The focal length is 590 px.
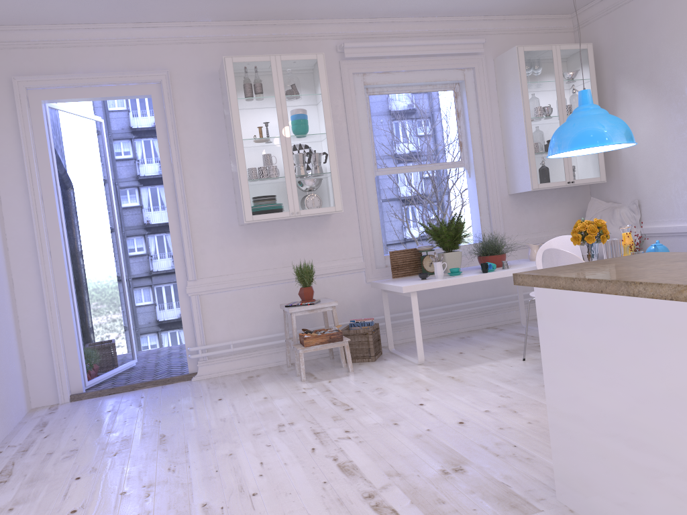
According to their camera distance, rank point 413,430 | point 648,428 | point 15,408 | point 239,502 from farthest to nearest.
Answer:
point 15,408, point 413,430, point 239,502, point 648,428

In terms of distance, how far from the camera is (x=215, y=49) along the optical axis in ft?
16.4

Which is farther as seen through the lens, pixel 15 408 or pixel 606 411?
pixel 15 408

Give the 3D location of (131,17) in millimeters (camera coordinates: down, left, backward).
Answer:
(-1871, 1651, -4642)

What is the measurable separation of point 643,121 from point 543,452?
3807mm

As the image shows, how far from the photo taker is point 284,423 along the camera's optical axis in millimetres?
3502

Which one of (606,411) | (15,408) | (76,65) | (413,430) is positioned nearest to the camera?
(606,411)

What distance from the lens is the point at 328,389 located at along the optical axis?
4144 mm

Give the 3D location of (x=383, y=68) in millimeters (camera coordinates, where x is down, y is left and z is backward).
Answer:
(-1726, -364, -5419)

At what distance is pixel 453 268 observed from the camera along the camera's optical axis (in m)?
4.80

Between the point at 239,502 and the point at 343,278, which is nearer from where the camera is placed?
the point at 239,502

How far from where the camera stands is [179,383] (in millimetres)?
4873

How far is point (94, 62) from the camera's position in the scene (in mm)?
4739

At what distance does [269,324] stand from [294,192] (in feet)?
3.90

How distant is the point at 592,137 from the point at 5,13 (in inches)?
164

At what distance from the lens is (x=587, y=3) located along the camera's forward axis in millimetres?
5624

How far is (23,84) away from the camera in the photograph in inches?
180

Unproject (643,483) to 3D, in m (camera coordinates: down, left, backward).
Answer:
(0.67, -0.89, -1.76)

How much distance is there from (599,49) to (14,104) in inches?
203

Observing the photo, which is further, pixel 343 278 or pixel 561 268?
pixel 343 278

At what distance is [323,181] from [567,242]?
1964 mm

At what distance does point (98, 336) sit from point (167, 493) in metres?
2.92

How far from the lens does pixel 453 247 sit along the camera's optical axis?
5.03m
